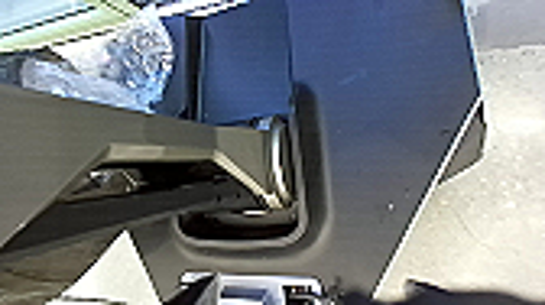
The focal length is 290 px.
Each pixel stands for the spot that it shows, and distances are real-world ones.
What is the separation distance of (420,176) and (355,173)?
75 millimetres

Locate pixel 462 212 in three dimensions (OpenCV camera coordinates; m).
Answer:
(0.391, 0.124, 0.603)

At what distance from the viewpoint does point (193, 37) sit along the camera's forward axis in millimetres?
513

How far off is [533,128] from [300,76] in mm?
487

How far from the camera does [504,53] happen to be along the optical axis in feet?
1.88

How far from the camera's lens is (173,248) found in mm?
475

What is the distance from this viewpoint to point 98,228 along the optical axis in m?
0.19

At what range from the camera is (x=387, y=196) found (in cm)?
36.1

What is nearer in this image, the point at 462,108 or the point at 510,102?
the point at 462,108

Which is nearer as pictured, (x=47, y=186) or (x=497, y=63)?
(x=47, y=186)

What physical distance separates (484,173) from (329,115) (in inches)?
15.96

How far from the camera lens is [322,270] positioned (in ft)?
1.23

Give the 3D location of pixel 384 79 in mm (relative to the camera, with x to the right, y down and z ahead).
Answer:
(146, -95, 381)

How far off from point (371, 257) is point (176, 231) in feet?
0.92

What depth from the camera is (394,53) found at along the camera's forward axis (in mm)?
381

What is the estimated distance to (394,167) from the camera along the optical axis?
1.191 feet

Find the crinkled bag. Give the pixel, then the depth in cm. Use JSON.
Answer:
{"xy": [134, 60], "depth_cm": 49.7}

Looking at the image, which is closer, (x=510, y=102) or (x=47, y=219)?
(x=47, y=219)
